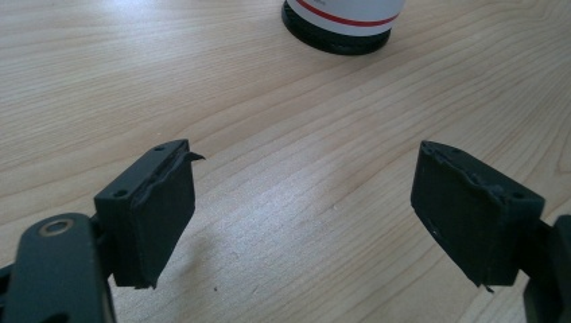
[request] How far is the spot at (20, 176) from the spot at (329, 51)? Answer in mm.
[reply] 183
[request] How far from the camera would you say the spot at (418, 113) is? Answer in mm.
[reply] 180
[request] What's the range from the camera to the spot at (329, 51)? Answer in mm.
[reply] 200
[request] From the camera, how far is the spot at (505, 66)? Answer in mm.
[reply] 220
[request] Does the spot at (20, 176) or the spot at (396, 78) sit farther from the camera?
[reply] spot at (396, 78)
